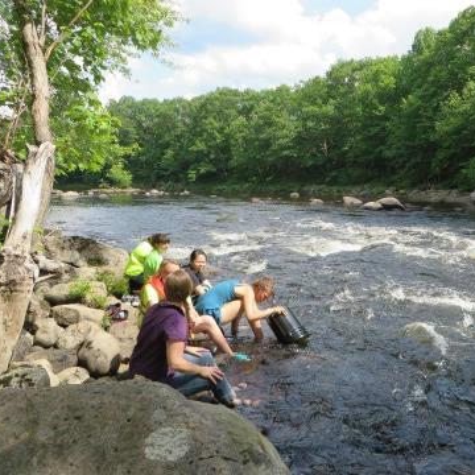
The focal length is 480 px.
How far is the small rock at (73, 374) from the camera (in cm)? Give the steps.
Edges: (56, 376), (89, 374)
Real size ≈ 38.8 cm
Size in pixels = √((89 − 56)² + (376 − 374)²) = 33 px
Distance = focal length × real size / size in pixels = 480 × 38.8 / 33 = 564.4 cm
